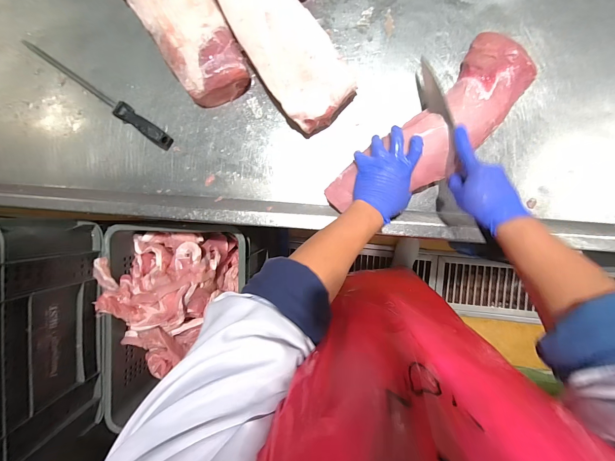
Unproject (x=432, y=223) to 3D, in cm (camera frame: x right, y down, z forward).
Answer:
(22.8, -1.4, 51.7)

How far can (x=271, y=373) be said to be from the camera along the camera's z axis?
25.5cm

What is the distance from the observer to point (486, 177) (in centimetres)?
42.2

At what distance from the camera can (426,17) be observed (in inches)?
20.80

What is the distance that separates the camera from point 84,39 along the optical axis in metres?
0.594

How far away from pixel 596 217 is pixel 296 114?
58.3cm

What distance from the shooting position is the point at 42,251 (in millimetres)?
541

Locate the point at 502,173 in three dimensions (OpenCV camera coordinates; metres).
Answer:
(0.289, -0.086, 0.420)

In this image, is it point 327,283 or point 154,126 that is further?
point 154,126

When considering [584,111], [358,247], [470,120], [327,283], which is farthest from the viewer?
[584,111]

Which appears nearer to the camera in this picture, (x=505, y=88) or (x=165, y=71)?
(x=505, y=88)

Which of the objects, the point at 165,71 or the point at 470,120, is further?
the point at 165,71

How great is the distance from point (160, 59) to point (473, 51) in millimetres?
613

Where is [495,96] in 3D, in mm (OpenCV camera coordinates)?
(321, -229, 480)

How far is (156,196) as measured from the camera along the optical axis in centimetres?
57.0

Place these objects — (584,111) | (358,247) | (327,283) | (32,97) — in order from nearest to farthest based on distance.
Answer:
(327,283)
(358,247)
(584,111)
(32,97)

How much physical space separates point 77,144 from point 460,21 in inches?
32.34

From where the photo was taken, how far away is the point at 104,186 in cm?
57.6

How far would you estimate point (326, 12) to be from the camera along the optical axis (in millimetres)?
541

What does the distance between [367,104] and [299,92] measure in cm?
14.0

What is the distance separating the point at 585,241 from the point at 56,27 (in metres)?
1.156

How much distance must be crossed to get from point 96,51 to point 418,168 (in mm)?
729

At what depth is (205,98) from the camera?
53.5 cm
